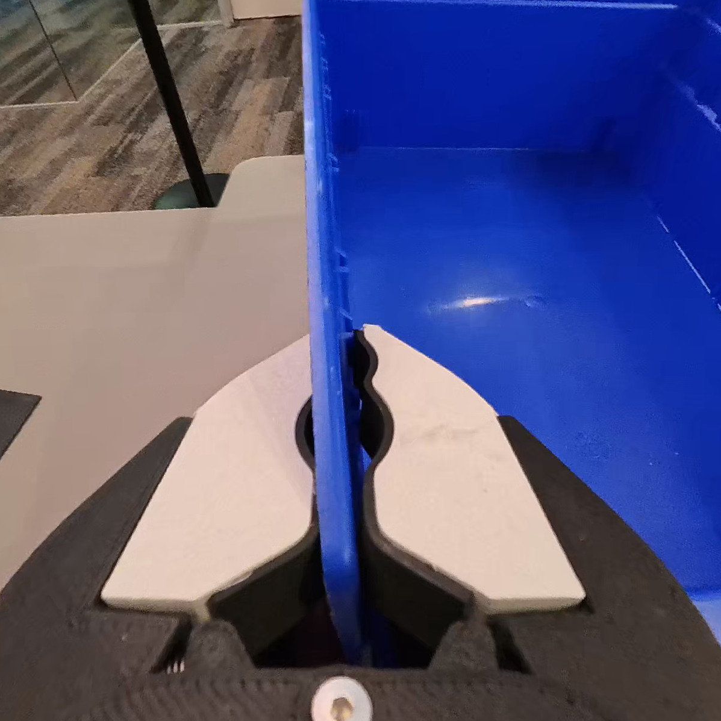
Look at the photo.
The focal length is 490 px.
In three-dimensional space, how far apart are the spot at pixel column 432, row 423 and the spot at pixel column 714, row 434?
6.7 in

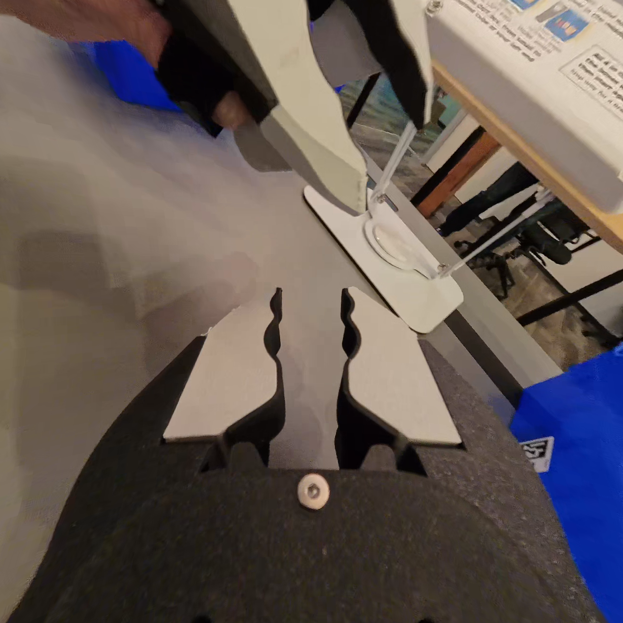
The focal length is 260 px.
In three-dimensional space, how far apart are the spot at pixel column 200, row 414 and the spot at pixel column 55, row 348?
4.6 in

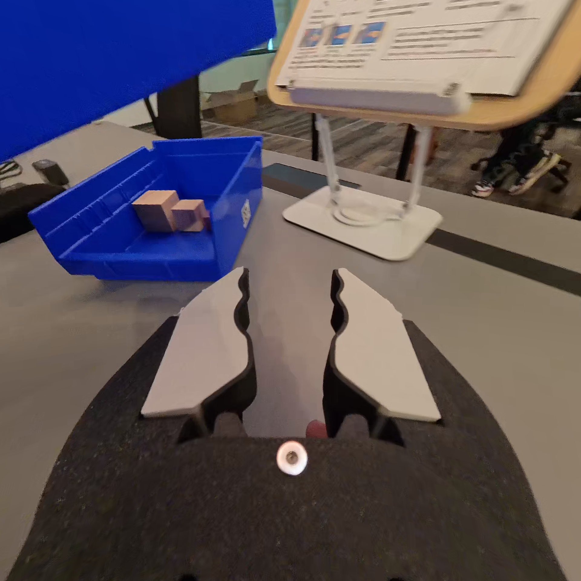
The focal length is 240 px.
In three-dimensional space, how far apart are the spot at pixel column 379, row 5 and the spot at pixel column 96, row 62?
13.6 in

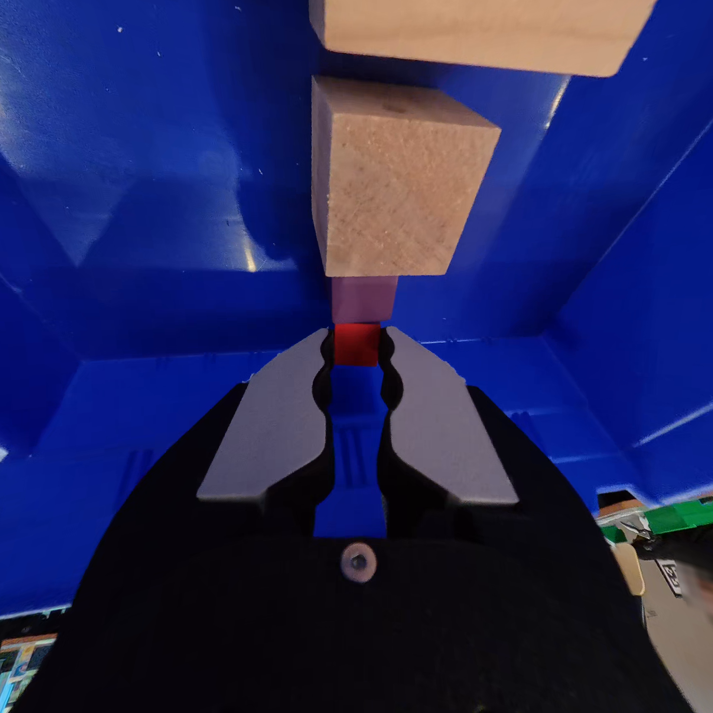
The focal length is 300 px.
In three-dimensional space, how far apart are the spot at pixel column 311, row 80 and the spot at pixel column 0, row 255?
4.9 in

